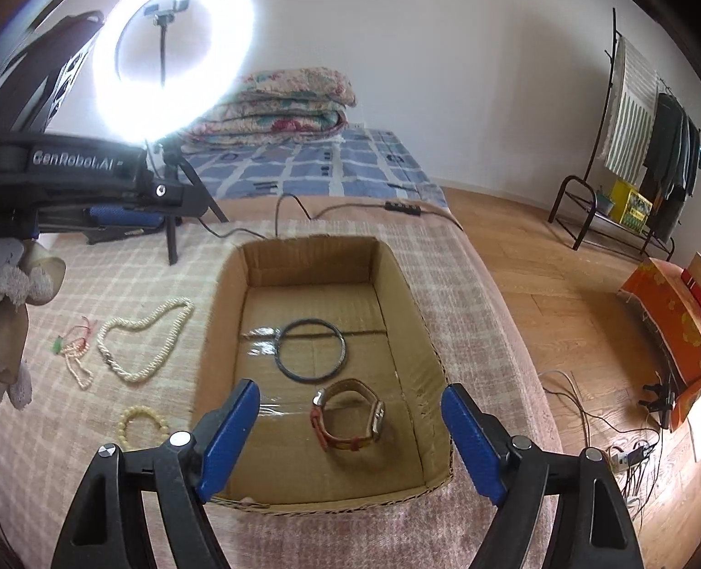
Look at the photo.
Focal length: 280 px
How much distance separates the camera from point (312, 504)?
154 mm
Find the depth of point (456, 399).
96 mm
Distance of point (312, 85) from the lens?
828 mm
Tell me the distance between the camera and point (433, 276).
373 mm
Which one is closer up, point (239, 479) or point (402, 417)?
point (239, 479)
So is point (377, 392) further from the camera than 100 mm, would you say? Reply YES or NO.
YES
